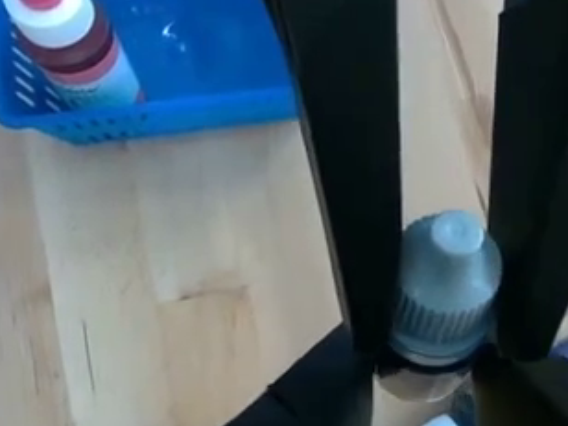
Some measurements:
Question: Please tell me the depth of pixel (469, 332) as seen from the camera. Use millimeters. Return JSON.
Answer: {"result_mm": 81}

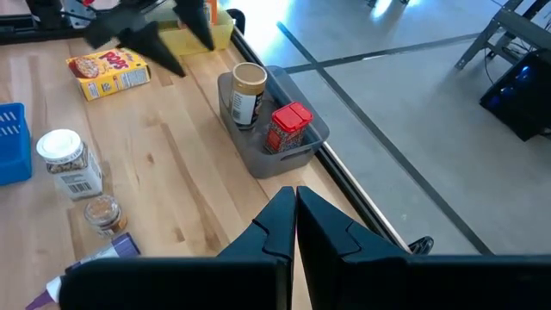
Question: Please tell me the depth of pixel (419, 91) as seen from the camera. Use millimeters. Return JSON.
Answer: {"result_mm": 2307}

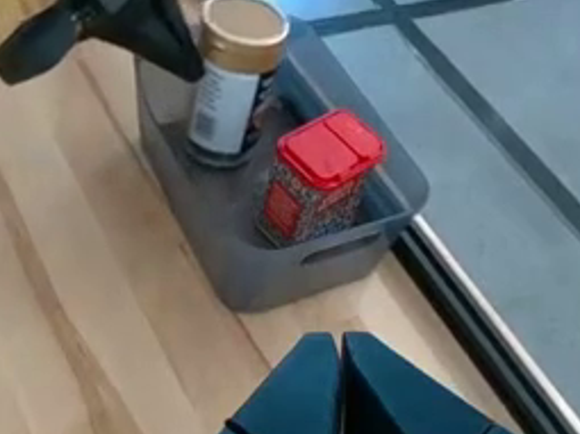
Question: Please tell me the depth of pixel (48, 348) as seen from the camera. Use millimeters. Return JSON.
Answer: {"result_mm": 438}

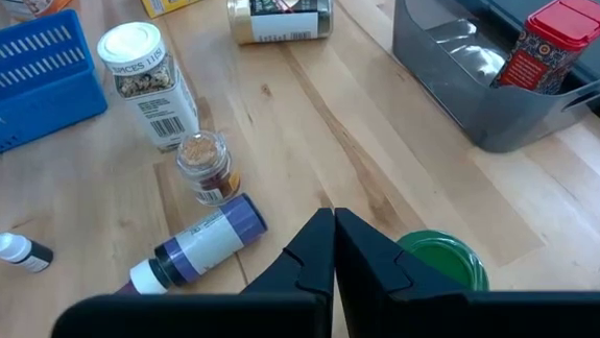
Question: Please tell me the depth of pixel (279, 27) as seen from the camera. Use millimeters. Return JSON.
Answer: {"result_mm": 366}

